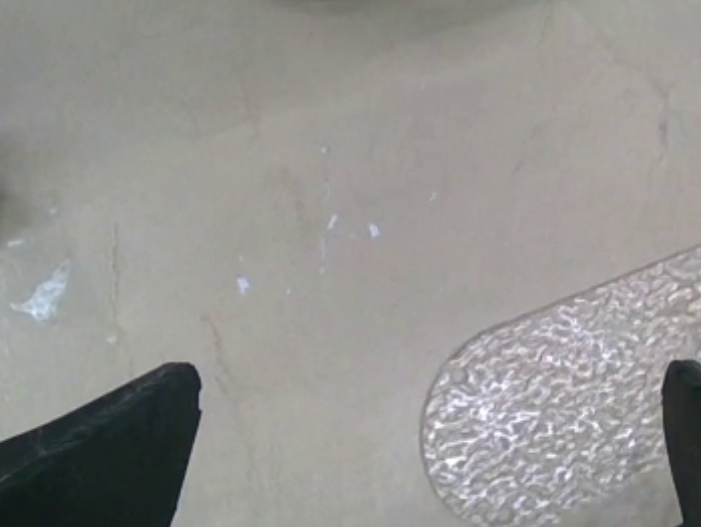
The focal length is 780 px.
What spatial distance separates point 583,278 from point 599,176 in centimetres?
6.0

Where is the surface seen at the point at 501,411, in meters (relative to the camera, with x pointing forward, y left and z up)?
(0.430, -0.084, -0.082)

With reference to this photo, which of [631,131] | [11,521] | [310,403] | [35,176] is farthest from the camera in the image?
[631,131]

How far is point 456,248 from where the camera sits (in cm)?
42.1

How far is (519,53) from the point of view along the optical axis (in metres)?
0.425

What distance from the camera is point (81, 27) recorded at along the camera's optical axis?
14.96 inches

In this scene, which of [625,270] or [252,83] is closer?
[252,83]

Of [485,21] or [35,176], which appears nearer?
[35,176]

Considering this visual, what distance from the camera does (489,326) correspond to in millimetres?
427

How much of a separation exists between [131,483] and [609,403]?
0.372m

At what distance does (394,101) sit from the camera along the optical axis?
1.350ft

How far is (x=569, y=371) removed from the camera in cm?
43.8

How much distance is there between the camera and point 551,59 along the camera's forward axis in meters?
0.429

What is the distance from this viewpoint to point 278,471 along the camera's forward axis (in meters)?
0.406

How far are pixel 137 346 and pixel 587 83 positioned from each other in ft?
0.915

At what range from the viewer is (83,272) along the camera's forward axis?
0.384m

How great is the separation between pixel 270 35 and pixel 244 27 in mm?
13

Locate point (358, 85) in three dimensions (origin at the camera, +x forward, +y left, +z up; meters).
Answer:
(0.407, -0.005, 0.092)

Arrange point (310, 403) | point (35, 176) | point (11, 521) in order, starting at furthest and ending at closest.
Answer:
point (310, 403)
point (35, 176)
point (11, 521)

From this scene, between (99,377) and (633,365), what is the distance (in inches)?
11.39

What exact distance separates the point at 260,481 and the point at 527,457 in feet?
0.482

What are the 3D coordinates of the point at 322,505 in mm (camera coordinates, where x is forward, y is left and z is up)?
(411, 13, -124)

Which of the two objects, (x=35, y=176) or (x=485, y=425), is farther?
(x=485, y=425)
